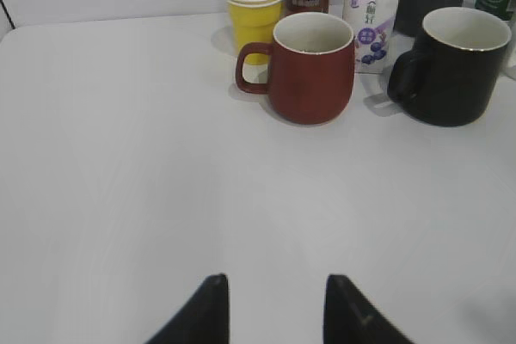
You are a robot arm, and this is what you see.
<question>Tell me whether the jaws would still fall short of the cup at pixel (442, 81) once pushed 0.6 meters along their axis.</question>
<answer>No</answer>
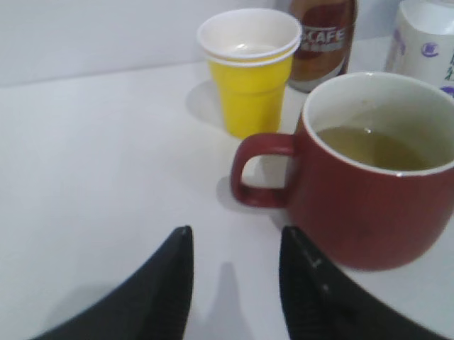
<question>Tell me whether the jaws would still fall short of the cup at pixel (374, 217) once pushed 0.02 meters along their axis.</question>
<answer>Yes</answer>
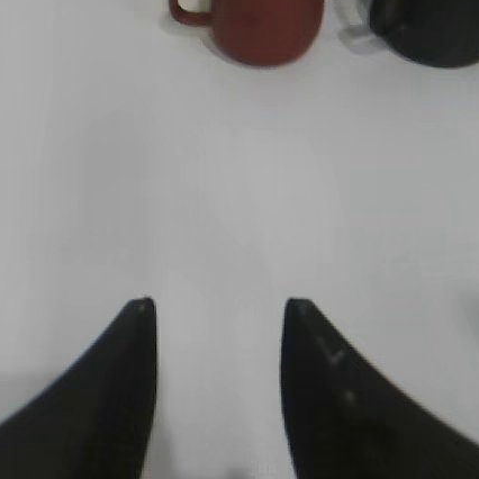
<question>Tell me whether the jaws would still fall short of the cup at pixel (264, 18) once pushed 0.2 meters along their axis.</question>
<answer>Yes</answer>
